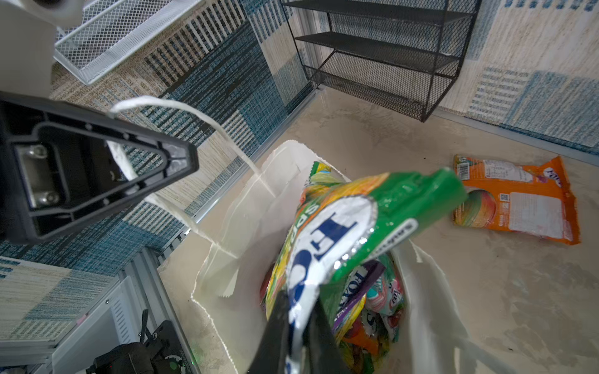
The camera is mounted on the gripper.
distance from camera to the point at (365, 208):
72 millimeters
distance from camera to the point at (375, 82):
594 millimeters
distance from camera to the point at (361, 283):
188 millimeters
